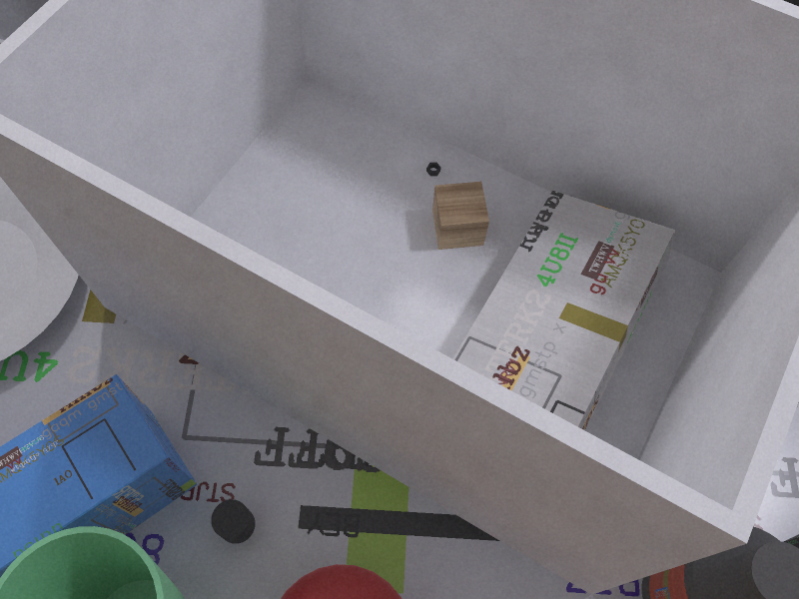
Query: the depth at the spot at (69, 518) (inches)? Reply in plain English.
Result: 15.8 inches, roughly.
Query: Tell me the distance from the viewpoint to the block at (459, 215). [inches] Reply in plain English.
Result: The block at (459, 215) sits about 20.9 inches away.
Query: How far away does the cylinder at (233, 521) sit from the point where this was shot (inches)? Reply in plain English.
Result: I'd say 17.7 inches.
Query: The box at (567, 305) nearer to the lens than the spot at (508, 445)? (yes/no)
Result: No
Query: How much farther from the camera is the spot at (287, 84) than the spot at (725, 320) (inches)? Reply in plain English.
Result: It's 6.2 inches deeper.
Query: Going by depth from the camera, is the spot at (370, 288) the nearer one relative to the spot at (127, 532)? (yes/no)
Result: No
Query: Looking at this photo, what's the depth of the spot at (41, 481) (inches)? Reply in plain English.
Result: 16.2 inches from the camera.
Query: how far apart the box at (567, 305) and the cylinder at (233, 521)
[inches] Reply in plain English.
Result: I get 9.8 inches.
